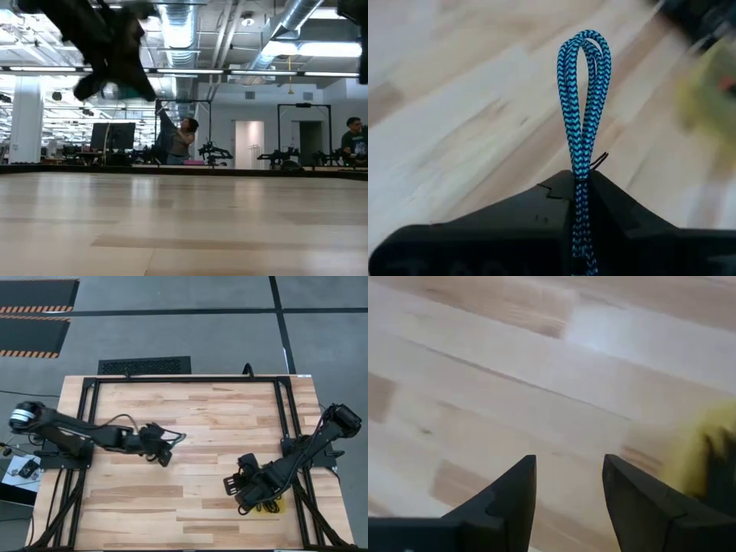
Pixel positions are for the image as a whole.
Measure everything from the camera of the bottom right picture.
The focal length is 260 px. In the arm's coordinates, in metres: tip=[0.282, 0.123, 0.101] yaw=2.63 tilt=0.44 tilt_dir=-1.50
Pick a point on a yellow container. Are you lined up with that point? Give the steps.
Yellow container: pixel (702, 465)
Going straight down, the gripper lands at: (588, 444)
Offset right in the picture: about 0.088 m
Offset up in the picture: about -0.015 m
Picture right, in the arm's axes = (cos(yaw), sin(yaw)) = (cos(2.63), sin(2.63)) = (-0.872, 0.490)
Picture up, in the arm's axes = (-sin(yaw), cos(yaw)) = (-0.490, -0.872)
Move = offset right * picture right + offset up * picture up = 0.088 * (-0.872, 0.490) + (-0.015) * (-0.490, -0.872) = (-0.069, 0.056) m
Goal = tip + move = (0.282, 0.123) + (-0.069, 0.056) = (0.213, 0.179) m
Length of the move = sqrt((-0.069)^2 + 0.056^2) = 0.089 m
Lined up (within 0.02 m)? 0.089 >= 0.02, so no
